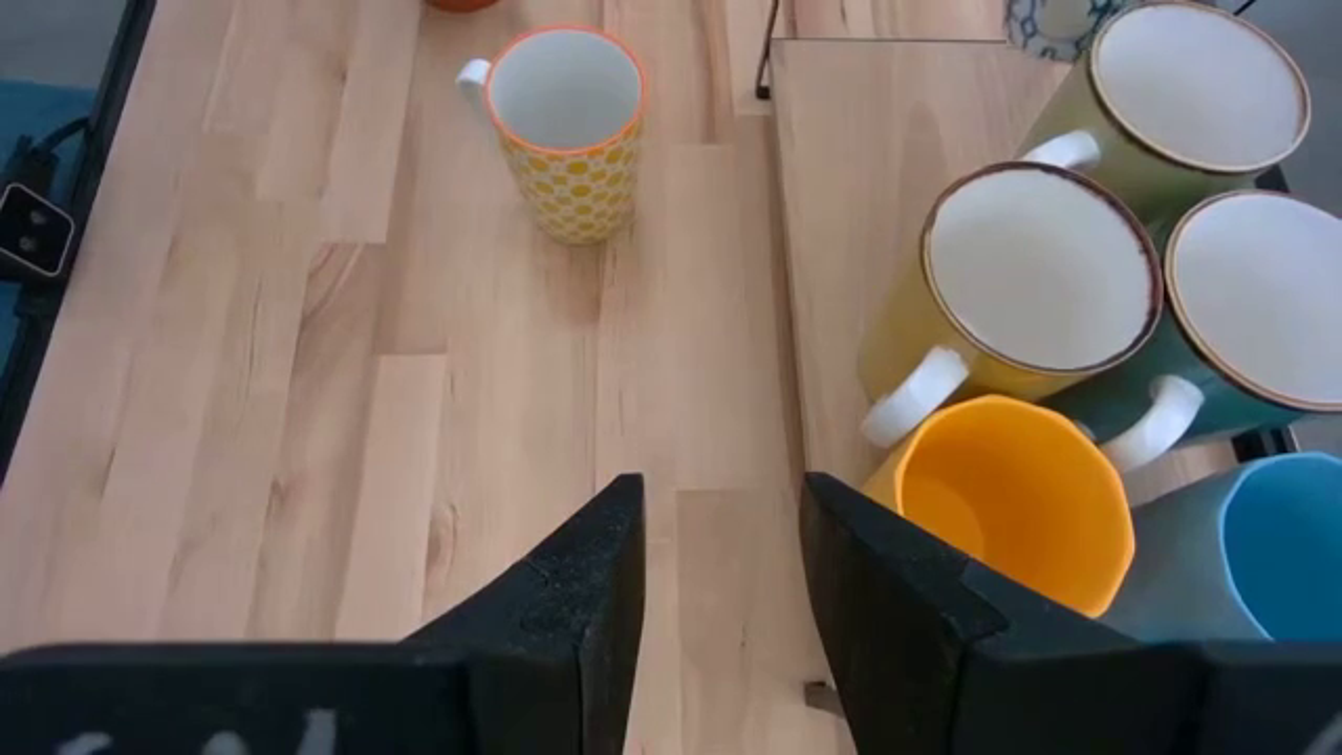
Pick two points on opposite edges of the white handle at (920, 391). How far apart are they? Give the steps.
Actual size ≈ 4.9 cm
Edge pixels: (870, 440), (959, 354)
Size in the image = √((959 - 870)² + (440 - 354)²) = 124 px
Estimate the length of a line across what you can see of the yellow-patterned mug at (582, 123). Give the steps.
Actual size ≈ 8.3 cm
Edge pixels: (510, 166), (644, 88)
Size in the image = √((644 - 510)² + (166 - 88)²) = 155 px
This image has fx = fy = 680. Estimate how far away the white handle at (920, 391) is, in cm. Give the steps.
Depth = focal length × actual size / size in the image = 680 × 4.9 / 124 = 26.9 cm
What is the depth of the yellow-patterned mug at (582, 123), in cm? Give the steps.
Depth = focal length × actual size / size in the image = 680 × 8.3 / 155 = 36.4 cm
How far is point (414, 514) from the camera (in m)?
0.383
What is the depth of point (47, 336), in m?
0.410
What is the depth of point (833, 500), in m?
0.094
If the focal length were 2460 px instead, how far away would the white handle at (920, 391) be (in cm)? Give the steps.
Depth = focal length × actual size / size in the image = 2460 × 4.9 / 124 = 97.2 cm
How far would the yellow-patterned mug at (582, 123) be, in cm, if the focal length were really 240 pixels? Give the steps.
Depth = focal length × actual size / size in the image = 240 × 8.3 / 155 = 12.9 cm
